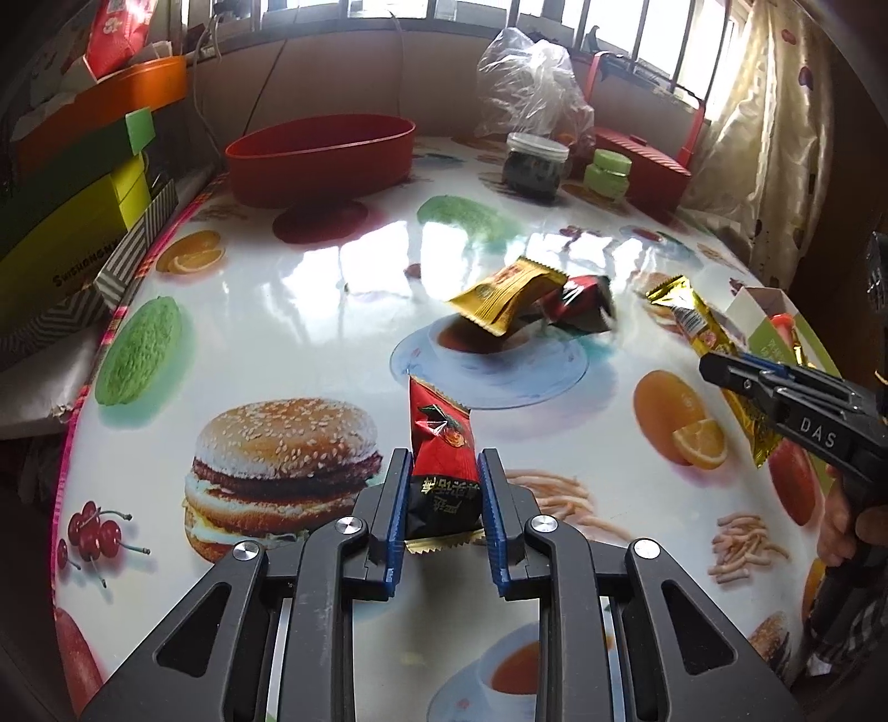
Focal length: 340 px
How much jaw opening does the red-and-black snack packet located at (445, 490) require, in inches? I'd put it at 0.8 in.
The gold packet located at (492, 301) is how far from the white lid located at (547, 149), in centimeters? Just about 23.8 cm.
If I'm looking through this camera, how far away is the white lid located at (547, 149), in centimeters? 29.1 cm.
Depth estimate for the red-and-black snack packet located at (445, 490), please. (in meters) I'd say 0.100 m.
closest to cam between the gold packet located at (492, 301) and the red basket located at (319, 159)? The gold packet, by the look of it.
